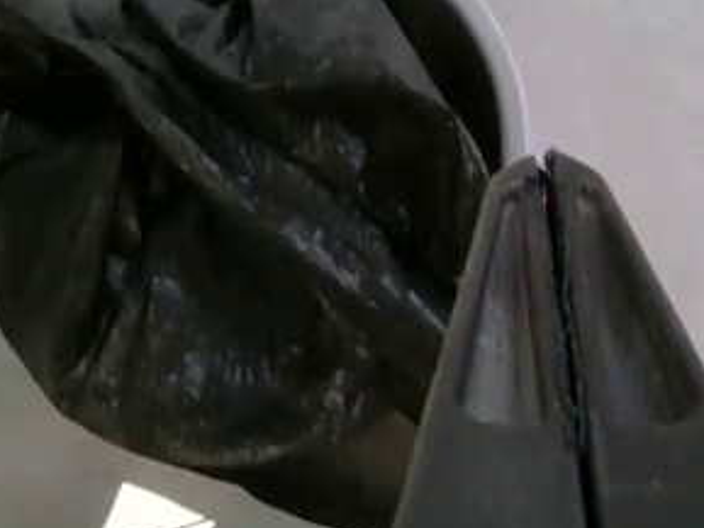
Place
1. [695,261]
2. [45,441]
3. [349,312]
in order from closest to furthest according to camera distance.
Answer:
[349,312] → [695,261] → [45,441]

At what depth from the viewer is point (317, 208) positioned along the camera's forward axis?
0.894ft

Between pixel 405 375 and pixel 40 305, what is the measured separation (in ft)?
0.471

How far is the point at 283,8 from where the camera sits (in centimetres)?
28.1

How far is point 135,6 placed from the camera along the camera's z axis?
31.0 centimetres

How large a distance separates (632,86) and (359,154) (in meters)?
0.348

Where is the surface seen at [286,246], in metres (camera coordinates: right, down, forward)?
(-0.020, -0.006, 0.270)

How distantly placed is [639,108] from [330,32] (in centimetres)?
34.2

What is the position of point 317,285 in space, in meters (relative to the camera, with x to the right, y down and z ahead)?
(-0.010, 0.007, 0.273)

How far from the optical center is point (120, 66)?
29.0 cm

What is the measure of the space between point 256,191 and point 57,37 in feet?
0.313

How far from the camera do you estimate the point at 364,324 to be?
10.57 inches

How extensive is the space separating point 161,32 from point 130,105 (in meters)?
0.032

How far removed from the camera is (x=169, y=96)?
11.48 inches

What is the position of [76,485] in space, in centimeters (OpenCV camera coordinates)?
(-19.7, 16.2, 62.8)

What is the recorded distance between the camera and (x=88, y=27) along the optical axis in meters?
0.311

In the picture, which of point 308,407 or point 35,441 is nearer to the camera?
point 308,407

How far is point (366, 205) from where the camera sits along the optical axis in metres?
0.274

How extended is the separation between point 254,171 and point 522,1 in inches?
15.27

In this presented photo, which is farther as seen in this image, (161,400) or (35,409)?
(35,409)

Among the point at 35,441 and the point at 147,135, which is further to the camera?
the point at 35,441

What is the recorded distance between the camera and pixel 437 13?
0.333 meters

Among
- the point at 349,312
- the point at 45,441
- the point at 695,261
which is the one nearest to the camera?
the point at 349,312
